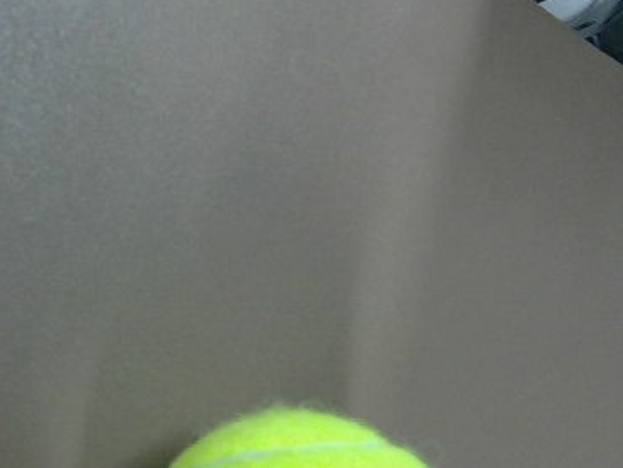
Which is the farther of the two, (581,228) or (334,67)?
(581,228)

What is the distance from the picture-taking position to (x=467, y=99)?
233mm

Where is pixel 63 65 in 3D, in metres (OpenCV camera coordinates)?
(-0.052, -0.035, 0.159)

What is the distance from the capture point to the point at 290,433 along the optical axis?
0.145 metres

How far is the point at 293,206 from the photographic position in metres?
0.194

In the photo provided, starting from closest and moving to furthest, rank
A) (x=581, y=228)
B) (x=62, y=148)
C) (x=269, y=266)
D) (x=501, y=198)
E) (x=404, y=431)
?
(x=62, y=148), (x=269, y=266), (x=404, y=431), (x=501, y=198), (x=581, y=228)

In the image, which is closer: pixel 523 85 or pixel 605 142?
pixel 523 85

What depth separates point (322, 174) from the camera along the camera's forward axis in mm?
200

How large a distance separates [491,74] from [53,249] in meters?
0.143

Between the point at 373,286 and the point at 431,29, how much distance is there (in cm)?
7.5

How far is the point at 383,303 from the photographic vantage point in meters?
0.211

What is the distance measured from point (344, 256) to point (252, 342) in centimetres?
3.5

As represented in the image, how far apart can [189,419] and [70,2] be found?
0.095 m

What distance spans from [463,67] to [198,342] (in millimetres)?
115

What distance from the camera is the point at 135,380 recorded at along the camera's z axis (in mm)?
167

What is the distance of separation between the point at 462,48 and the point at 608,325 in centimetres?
10.6

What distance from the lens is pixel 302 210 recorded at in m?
0.196

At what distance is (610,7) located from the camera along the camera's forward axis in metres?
0.400

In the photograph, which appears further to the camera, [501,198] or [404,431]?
[501,198]

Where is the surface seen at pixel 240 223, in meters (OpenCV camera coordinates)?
(-0.017, -0.002, 0.185)

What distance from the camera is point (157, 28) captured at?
17.3 cm

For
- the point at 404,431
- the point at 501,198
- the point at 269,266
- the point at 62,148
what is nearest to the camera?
the point at 62,148

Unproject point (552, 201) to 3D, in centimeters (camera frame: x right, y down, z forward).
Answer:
(7.5, -1.0, 25.5)
